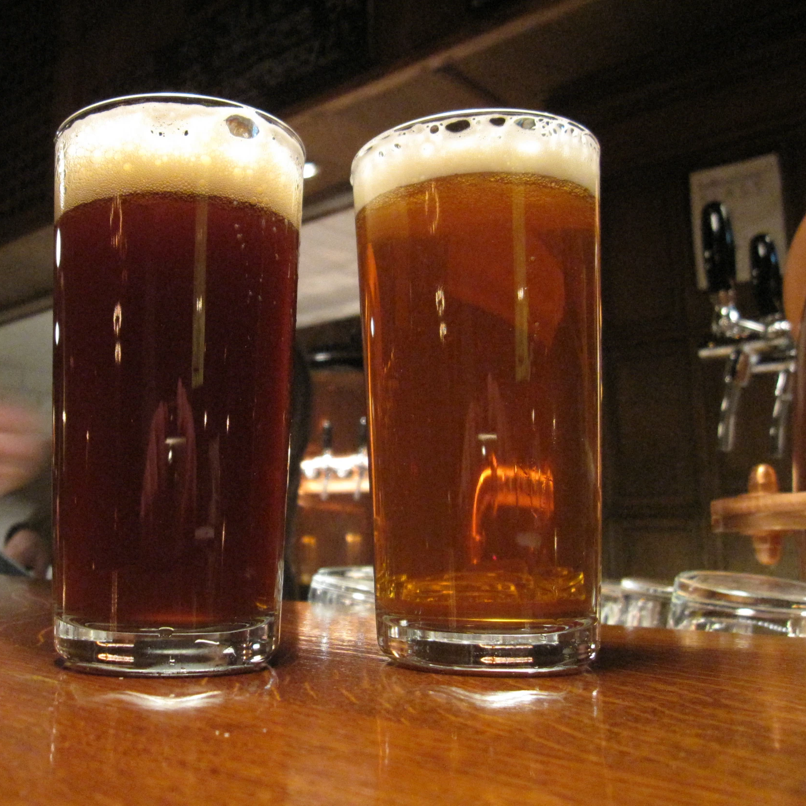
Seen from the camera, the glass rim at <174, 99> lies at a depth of 30.6 centimeters.
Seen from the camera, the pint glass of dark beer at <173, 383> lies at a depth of 29.5 centimeters.
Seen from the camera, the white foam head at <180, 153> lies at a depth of 30.1 centimeters.
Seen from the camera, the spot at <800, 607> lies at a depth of 38.4 centimeters.
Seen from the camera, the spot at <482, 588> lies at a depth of 29.5 centimeters.
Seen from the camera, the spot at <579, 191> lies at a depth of 31.3 centimeters.
